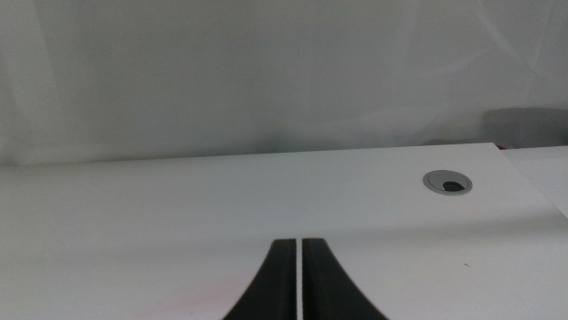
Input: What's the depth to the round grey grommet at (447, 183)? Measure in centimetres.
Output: 51.4 centimetres
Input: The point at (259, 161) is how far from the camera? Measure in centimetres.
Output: 57.8 centimetres
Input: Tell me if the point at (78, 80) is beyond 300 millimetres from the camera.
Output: yes
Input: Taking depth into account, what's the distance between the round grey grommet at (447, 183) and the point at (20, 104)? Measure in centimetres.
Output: 56.2 centimetres
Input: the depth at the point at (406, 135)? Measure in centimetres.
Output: 64.0 centimetres
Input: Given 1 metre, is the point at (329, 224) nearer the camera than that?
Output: yes
